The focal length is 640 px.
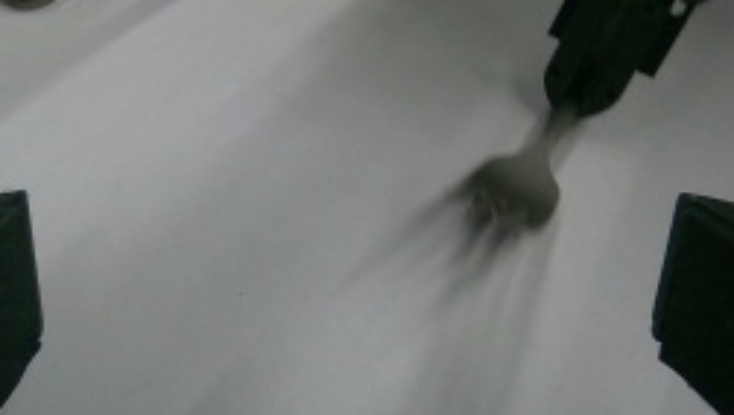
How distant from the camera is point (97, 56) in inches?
7.59

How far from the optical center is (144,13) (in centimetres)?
21.1

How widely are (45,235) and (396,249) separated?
0.089 meters

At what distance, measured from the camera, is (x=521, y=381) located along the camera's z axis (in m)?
0.153

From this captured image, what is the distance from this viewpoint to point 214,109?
0.189 meters

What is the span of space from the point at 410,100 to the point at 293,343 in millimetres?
96

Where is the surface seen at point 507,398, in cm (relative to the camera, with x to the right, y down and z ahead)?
(3.1, 4.3, 15.0)

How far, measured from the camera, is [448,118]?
207 mm

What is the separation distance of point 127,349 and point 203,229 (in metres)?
0.037

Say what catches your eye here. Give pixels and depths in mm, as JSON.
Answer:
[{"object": "blurred fork", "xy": [516, 188], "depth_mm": 190}]

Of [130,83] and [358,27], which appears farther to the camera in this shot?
[358,27]

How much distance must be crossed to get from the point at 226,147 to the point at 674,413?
129mm

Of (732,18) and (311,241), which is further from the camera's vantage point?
(732,18)

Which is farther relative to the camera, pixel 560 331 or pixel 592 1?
pixel 592 1

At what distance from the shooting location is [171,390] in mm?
133

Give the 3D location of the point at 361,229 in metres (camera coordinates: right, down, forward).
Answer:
(-0.002, 0.006, 0.171)

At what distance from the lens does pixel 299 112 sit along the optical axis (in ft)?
0.639

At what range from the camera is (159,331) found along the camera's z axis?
5.53 inches
